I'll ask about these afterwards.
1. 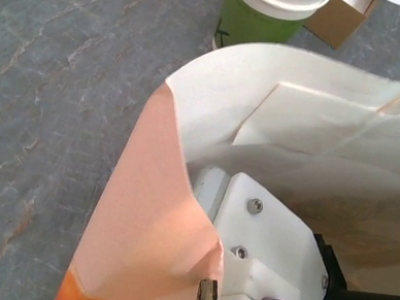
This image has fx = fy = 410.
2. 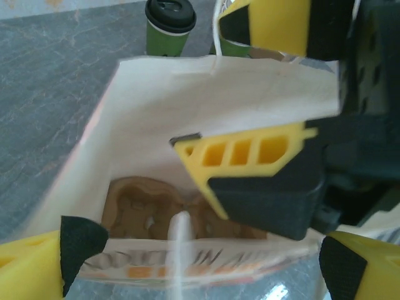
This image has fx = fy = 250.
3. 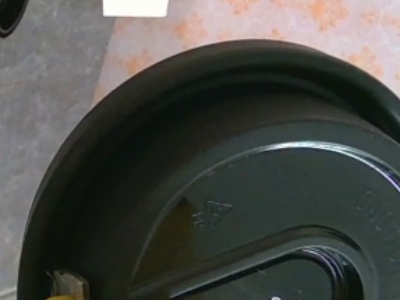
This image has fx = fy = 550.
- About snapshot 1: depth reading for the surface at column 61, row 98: 36.3 cm
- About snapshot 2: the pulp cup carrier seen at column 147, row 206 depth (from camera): 33.3 cm
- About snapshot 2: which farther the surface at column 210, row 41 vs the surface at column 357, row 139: the surface at column 210, row 41
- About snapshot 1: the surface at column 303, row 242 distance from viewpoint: 15.8 cm
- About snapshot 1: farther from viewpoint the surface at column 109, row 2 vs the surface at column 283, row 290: the surface at column 109, row 2
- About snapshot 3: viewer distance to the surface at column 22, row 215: 70.7 cm
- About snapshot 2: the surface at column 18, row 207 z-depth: 32.1 cm
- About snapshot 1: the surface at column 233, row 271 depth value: 12.6 cm
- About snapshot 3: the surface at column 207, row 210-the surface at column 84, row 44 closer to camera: the surface at column 207, row 210
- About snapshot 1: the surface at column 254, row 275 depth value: 12.9 cm
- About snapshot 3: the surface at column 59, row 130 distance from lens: 73.4 cm
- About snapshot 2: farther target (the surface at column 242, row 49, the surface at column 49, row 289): the surface at column 242, row 49
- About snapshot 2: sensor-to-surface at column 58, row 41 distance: 45.9 cm
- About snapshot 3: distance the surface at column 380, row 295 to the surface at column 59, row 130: 66.7 cm
